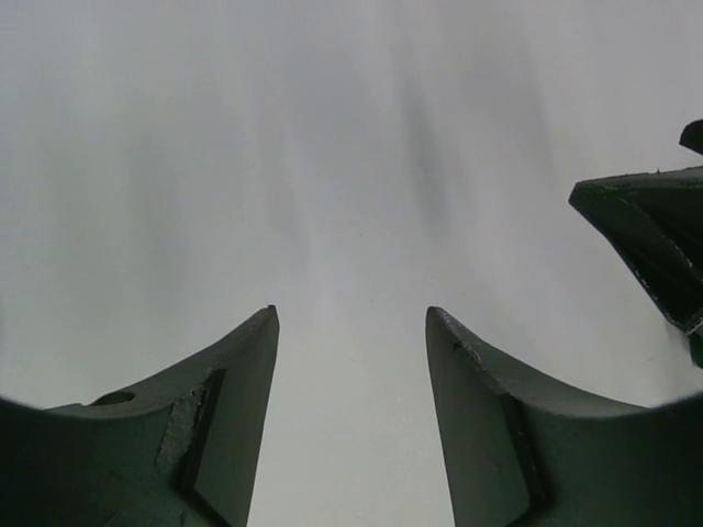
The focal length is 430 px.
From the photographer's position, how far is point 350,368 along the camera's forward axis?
0.375m

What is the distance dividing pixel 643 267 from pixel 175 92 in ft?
1.124

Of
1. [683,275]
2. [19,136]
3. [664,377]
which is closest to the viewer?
[683,275]

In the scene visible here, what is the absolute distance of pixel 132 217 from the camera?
13.08 inches

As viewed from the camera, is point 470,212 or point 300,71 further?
point 470,212

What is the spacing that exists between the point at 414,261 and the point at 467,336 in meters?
0.279

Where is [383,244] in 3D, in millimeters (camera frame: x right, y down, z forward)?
(26, -20, 386)

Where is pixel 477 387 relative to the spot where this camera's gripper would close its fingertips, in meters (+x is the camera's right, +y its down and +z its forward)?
(0.028, 0.008, -0.058)

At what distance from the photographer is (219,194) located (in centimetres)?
35.0

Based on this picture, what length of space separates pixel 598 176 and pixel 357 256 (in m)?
0.277

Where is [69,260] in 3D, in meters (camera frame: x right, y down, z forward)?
(-0.215, -0.005, 0.320)

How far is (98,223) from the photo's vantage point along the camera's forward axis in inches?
12.84

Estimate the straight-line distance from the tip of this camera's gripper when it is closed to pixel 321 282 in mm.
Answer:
223

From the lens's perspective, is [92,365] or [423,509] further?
[423,509]

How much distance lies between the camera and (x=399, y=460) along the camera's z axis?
38.6cm

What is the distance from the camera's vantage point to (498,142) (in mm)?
418

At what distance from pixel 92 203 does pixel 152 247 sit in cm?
5.4

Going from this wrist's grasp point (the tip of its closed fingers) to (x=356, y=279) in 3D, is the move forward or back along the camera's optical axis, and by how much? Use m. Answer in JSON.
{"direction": "forward", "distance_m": 0.229}

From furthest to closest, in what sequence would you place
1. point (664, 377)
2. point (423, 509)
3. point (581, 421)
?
point (664, 377), point (423, 509), point (581, 421)

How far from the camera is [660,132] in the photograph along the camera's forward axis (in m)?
0.472

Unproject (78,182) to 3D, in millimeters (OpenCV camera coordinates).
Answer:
(-210, -64, 323)

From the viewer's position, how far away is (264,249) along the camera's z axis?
358 millimetres

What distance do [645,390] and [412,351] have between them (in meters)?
0.277

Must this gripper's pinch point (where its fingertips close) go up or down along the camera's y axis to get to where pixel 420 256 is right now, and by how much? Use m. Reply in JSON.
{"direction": "up", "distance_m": 0.027}

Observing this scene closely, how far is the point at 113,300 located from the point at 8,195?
4.13 inches

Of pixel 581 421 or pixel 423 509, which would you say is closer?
pixel 581 421

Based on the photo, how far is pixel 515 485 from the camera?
2.77 inches
